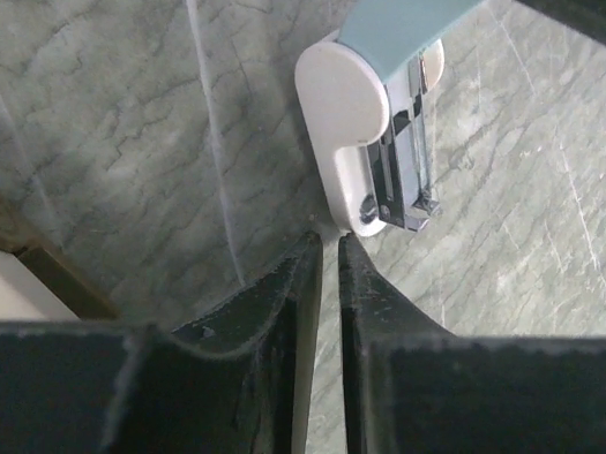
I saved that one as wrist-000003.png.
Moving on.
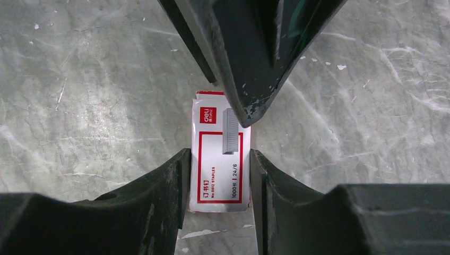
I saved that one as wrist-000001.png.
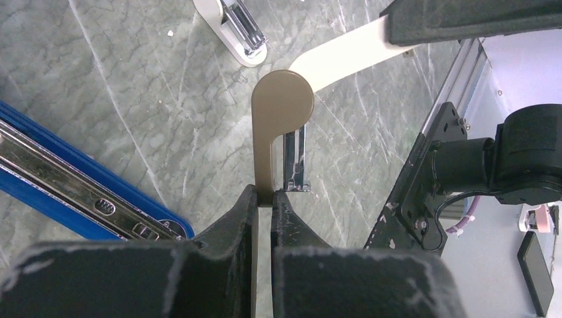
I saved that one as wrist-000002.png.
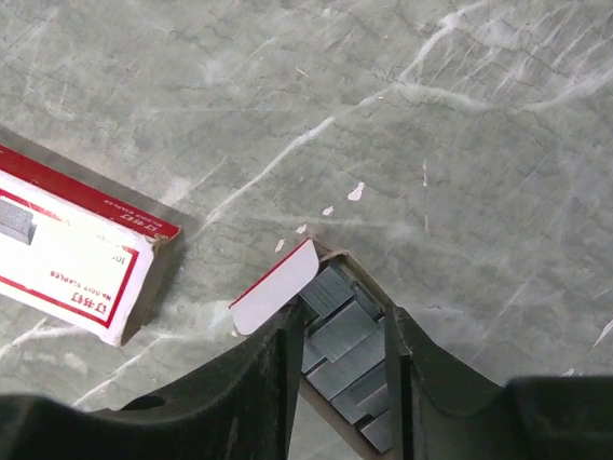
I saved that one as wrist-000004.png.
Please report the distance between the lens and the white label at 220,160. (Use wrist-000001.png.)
5.5 inches.
